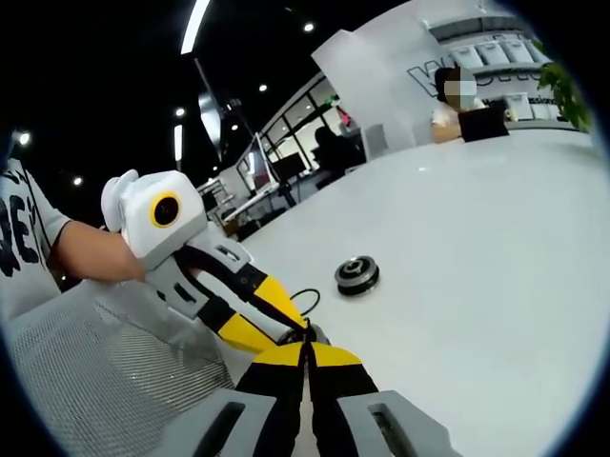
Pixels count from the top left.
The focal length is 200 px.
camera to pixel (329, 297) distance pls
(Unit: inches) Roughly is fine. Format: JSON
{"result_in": 8}

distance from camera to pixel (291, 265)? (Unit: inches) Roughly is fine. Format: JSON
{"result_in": 12}

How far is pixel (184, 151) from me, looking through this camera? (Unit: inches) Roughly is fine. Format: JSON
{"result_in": 119}

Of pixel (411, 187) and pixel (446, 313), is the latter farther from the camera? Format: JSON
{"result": false}

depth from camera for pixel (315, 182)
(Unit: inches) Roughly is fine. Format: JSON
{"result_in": 86}

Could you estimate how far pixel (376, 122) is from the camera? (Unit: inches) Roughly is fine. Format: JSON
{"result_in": 82}

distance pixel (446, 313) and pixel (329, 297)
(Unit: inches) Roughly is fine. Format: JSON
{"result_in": 5}

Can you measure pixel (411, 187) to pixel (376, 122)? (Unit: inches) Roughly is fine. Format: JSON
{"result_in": 90}

